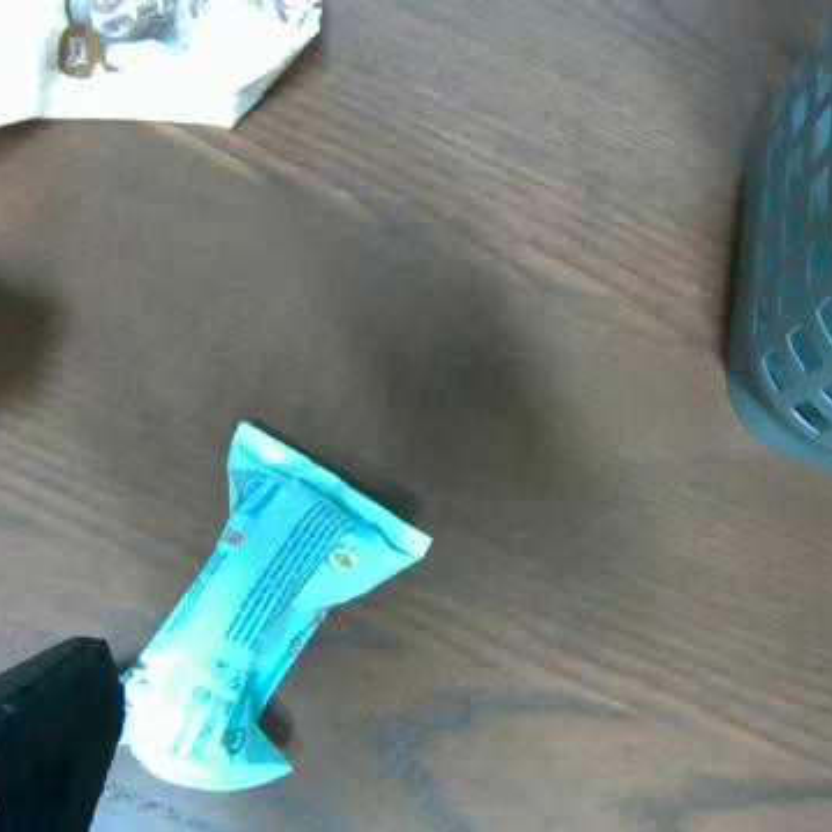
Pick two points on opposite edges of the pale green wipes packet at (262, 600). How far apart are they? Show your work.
True size ~ 11.3 cm
Edge pixels: (156, 773), (339, 477)
Size in the image = sqrt((339 - 156)**2 + (773 - 477)**2) = 348 px
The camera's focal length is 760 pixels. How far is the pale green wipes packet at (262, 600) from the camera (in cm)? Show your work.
Distance from the camera = focal length * true size / size in the image = 760 * 11.3 / 348 = 24.7 cm
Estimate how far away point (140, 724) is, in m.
0.231
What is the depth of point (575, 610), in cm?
31.5
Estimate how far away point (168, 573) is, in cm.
28.1
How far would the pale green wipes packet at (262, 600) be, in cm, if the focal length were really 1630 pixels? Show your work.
Distance from the camera = focal length * true size / size in the image = 1630 * 11.3 / 348 = 52.9 cm
